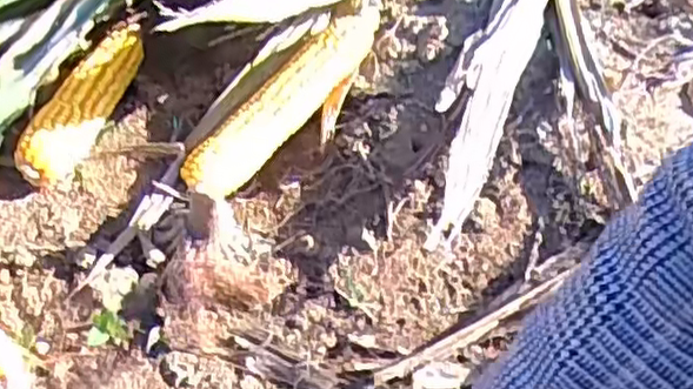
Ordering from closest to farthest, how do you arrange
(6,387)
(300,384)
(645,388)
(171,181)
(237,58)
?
(645,388), (6,387), (300,384), (171,181), (237,58)

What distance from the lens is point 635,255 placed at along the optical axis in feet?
1.03

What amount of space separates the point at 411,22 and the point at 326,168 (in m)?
0.17

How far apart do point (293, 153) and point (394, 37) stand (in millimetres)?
147

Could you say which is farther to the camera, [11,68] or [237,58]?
[237,58]

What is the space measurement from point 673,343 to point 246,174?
466 millimetres

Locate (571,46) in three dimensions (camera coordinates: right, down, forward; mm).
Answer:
(215, -142, 781)

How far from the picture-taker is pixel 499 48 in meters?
0.73

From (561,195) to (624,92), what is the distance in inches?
5.73

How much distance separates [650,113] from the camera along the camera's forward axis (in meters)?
0.80

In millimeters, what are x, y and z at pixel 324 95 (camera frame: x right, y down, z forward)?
(-21, -91, 736)

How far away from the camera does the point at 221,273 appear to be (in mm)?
628

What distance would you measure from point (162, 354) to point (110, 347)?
40 mm

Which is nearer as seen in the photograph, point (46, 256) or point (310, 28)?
point (46, 256)

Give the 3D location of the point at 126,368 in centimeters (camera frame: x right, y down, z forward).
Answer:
(-16.5, 13.0, 58.8)

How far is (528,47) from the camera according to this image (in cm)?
78.7

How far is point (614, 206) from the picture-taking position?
27.16 inches

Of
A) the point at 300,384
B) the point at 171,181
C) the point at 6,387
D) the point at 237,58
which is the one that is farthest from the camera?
the point at 237,58

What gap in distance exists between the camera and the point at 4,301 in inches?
24.18

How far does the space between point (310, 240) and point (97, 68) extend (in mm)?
256

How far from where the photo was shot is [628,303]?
12.32 inches

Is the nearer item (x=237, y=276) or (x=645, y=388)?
(x=645, y=388)

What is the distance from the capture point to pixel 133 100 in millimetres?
779
